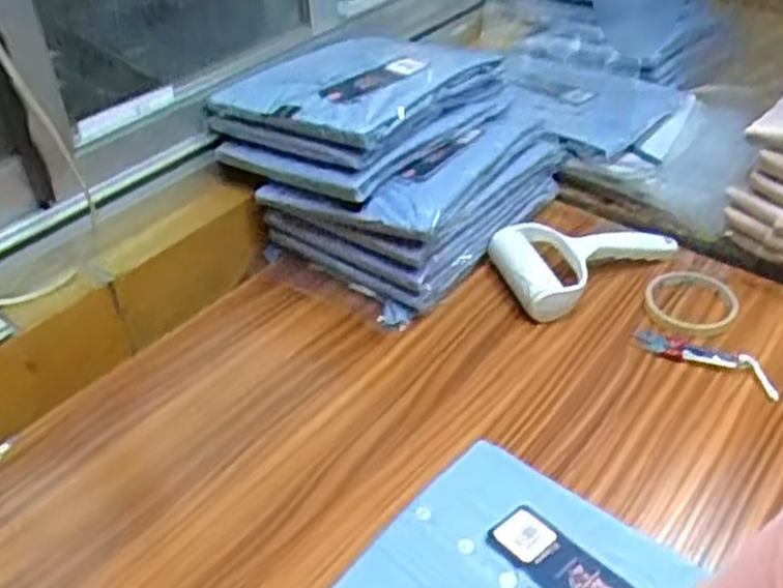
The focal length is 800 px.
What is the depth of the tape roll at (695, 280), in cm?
80.0
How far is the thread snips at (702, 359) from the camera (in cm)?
74.0
